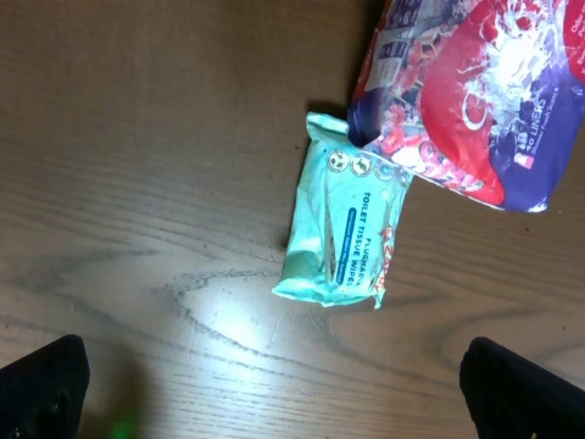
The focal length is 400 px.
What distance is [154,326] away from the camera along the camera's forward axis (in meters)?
0.291

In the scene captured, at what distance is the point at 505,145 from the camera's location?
214 millimetres

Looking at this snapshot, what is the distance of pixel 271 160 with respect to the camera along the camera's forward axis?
0.886 feet

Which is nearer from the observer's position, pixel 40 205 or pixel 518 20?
pixel 518 20

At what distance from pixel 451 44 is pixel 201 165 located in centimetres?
16.3

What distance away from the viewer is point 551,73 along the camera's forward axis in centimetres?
21.4

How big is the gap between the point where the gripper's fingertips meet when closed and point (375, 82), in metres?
0.166

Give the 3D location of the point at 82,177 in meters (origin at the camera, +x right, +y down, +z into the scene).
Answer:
(-0.141, -0.028, 0.258)

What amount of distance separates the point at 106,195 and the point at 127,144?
0.038 m

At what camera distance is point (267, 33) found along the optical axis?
0.250m

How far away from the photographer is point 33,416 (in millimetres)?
77

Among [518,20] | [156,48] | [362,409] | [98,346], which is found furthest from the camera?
[362,409]

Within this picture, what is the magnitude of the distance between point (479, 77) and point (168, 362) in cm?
28.1

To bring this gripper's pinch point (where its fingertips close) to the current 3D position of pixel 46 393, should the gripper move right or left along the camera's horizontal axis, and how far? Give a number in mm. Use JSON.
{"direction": "left", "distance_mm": 46}

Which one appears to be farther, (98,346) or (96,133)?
(98,346)

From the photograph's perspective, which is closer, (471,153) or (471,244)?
(471,153)

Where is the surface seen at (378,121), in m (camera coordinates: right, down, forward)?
(0.044, -0.051, 0.206)

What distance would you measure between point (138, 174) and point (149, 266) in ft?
0.217

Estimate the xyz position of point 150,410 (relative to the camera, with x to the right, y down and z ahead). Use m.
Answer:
(-0.114, 0.153, 0.310)

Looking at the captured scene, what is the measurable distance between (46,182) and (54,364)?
0.702ft

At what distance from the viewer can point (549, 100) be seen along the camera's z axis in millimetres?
217

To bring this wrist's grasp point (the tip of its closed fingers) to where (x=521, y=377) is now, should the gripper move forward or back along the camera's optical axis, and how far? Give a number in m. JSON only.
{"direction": "back", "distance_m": 0.018}

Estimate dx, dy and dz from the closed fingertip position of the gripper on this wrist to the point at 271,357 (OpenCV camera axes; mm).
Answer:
(-11, 74, 214)

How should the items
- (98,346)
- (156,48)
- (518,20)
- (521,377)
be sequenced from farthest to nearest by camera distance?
1. (98,346)
2. (156,48)
3. (518,20)
4. (521,377)

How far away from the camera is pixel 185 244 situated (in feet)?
0.912

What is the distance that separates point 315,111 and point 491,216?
153mm

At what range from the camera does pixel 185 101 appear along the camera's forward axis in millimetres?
254
